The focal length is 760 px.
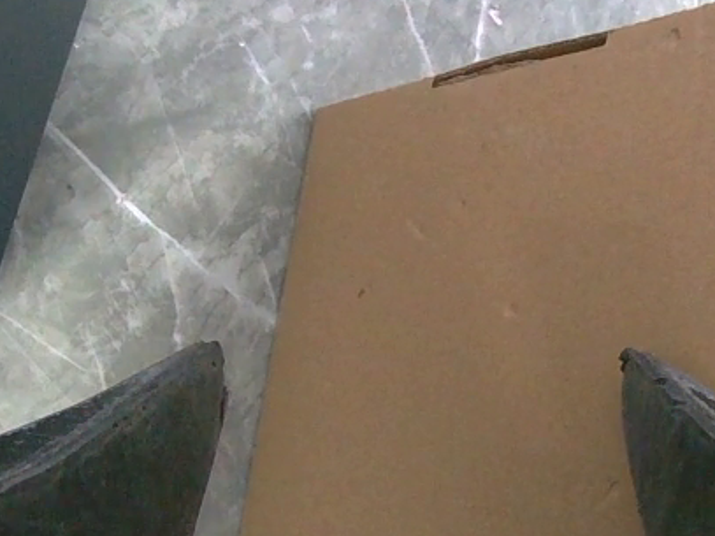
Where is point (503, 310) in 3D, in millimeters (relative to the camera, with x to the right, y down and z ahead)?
(35, 10, 176)

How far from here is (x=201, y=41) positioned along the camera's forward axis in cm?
24.7

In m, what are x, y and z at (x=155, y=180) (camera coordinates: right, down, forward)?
(-0.060, -0.026, 0.238)

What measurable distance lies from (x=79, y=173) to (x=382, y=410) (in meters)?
0.109

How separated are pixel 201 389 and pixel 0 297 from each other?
0.322ft

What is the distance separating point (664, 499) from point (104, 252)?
171mm

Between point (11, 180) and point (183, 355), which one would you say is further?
point (11, 180)

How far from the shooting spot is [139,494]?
0.113 metres

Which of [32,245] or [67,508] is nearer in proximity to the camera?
[67,508]

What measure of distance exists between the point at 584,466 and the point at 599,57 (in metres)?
0.091

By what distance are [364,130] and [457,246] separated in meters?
0.063

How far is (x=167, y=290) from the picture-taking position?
0.784 ft

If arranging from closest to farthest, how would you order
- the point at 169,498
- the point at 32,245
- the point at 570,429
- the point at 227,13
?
1. the point at 169,498
2. the point at 570,429
3. the point at 32,245
4. the point at 227,13

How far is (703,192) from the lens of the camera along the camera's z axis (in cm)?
14.0

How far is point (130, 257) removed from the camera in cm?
23.3

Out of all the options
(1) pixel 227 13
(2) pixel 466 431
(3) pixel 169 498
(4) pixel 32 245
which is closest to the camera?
(3) pixel 169 498

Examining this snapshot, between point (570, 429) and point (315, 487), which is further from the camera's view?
point (315, 487)

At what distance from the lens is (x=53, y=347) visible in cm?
22.0

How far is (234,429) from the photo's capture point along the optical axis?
25.1 cm

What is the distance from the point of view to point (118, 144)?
23.2 cm

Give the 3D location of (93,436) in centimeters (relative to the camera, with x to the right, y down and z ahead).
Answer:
(-3.3, 2.1, 10.1)

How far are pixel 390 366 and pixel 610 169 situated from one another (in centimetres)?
8.0

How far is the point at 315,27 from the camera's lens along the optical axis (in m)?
0.273
